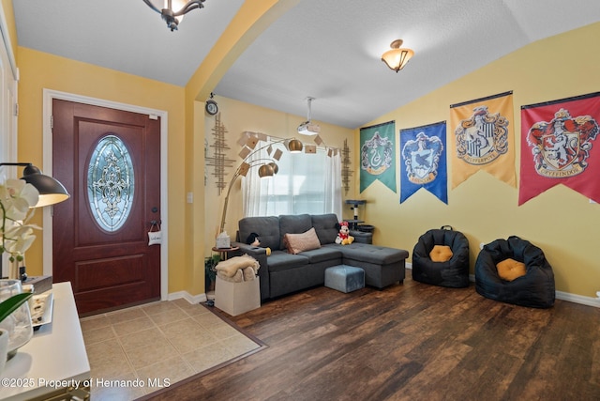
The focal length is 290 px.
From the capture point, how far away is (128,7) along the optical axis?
235 cm

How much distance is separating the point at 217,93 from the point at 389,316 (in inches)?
139

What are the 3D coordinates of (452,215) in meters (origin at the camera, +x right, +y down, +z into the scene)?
(2.41, 0.24, 4.51)

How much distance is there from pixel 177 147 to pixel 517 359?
3.91 meters

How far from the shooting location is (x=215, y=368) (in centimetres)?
212

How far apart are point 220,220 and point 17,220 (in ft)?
10.4

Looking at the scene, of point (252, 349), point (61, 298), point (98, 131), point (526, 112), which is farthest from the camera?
point (526, 112)

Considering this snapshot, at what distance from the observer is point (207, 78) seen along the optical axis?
3.01 m

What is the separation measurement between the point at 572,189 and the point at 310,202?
356 centimetres

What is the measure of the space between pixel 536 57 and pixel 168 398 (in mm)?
5335

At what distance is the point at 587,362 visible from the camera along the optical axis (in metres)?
2.20

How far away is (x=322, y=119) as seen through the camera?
5.27 m

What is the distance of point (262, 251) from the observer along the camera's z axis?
3400 mm

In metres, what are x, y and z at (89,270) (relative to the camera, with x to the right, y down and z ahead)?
(-2.16, 0.72, 2.93)

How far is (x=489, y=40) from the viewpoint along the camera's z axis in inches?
140

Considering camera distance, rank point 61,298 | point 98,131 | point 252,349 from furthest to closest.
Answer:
point 98,131, point 252,349, point 61,298

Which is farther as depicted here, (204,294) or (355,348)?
(204,294)

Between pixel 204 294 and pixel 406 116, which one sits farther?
pixel 406 116

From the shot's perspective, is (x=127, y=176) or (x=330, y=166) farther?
(x=330, y=166)

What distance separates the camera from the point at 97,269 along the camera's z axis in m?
2.97

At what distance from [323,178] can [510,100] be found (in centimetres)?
300

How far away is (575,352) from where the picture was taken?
234 cm

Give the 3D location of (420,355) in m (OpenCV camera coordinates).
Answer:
(0.97, 1.25, 2.30)
